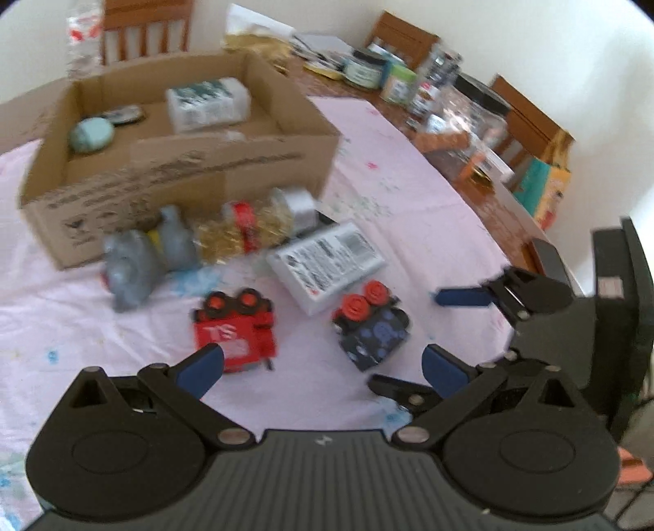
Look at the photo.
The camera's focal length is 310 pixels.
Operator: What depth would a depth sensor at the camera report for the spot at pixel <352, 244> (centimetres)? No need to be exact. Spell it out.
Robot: twenty-five centimetres
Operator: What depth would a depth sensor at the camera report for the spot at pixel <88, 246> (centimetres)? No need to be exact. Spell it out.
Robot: eighteen centimetres
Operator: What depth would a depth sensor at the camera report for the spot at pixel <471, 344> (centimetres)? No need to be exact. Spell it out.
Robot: twenty-five centimetres
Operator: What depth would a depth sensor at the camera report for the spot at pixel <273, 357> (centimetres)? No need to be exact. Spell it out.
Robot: nineteen centimetres
